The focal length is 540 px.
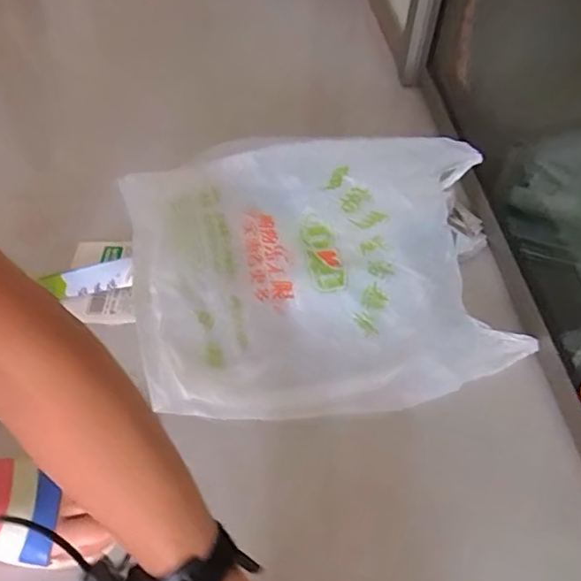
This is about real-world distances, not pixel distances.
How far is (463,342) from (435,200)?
172 millimetres

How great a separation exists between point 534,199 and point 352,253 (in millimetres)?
307

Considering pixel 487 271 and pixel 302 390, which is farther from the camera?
pixel 487 271

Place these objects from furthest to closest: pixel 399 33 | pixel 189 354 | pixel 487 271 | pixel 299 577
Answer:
pixel 399 33 > pixel 487 271 > pixel 189 354 > pixel 299 577

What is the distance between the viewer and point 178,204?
22.80 inches

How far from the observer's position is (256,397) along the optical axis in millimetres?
573

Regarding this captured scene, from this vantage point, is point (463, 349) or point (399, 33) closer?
point (463, 349)

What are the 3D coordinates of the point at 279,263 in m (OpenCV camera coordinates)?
(-0.012, -0.028, 0.583)

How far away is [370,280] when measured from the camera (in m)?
0.618

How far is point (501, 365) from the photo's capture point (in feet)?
1.987

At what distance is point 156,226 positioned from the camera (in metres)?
0.582

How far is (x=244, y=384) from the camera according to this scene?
57.8 centimetres

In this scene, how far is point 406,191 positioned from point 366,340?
17.6 centimetres

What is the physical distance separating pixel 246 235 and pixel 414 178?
21.1 cm

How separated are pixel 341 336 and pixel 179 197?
23.0cm

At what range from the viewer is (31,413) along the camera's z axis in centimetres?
27.4

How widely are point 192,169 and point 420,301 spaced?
0.953 feet

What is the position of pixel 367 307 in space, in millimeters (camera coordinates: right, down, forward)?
(87, 19, 616)

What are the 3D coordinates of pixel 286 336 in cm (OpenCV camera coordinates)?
(-0.5, 5.1, 59.4)

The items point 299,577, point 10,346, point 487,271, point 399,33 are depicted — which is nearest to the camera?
point 10,346

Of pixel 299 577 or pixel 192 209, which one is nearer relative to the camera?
pixel 299 577

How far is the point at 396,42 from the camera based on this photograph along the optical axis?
1.089 m

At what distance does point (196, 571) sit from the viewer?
1.023ft
